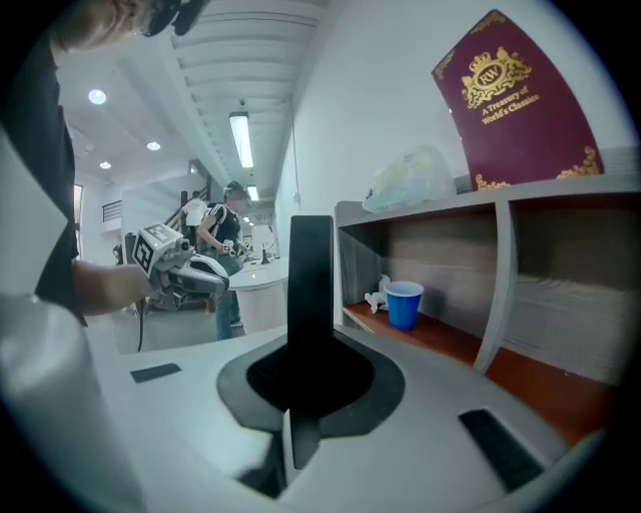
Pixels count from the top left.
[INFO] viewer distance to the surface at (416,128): 235mm
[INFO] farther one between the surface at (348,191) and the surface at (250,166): the surface at (250,166)
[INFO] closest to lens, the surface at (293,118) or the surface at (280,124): the surface at (293,118)
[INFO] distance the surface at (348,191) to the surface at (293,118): 1475mm
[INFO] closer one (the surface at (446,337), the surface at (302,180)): the surface at (446,337)
